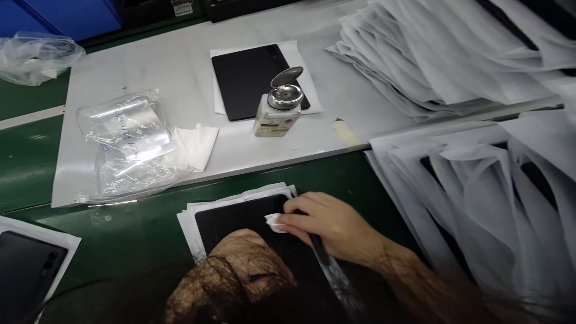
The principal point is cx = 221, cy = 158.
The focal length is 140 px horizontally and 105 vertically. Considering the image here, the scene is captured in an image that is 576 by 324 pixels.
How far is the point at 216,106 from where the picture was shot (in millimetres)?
292

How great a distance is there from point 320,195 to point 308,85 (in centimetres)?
27.1

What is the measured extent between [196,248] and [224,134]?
0.864 feet

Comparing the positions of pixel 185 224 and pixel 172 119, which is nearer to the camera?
pixel 185 224

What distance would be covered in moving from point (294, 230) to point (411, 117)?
320 millimetres

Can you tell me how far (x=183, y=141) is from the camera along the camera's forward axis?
0.905 feet

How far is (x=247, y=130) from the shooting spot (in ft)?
0.90

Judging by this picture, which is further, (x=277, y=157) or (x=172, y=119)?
(x=172, y=119)

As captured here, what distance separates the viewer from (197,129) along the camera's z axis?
27.7 centimetres

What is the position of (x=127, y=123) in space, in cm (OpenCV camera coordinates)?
(-15.0, -7.5, 22.8)

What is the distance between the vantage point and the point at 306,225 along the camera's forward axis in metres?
0.17

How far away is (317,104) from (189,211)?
34.7cm

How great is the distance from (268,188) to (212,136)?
0.521 ft

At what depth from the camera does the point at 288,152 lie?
0.820 feet

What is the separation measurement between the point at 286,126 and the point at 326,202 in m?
0.15

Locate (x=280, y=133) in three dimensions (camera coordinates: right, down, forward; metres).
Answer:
(0.102, -0.056, 0.245)

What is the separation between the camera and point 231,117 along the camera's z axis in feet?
0.92

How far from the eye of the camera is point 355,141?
24.0cm

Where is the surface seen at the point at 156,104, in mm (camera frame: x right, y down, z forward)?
(-139, -155, 308)

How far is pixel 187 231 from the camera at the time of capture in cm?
24.4
